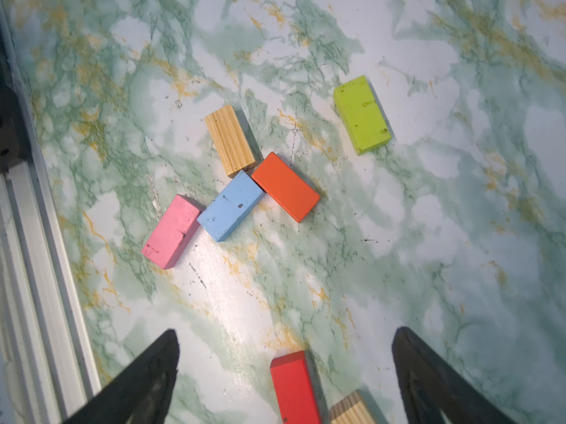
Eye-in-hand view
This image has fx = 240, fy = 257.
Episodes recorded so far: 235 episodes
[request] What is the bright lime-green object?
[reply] A small rectangular block
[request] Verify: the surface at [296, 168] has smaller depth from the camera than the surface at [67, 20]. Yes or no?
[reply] Yes
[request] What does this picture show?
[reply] Several small colored and plain wooden blocks lie scattered on a marble-patterned surface, with dark gripper fingers at the bottom edge.
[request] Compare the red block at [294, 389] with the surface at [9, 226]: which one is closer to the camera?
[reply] red block at [294, 389]
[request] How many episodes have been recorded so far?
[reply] So far, 235 episodes have been recorded.
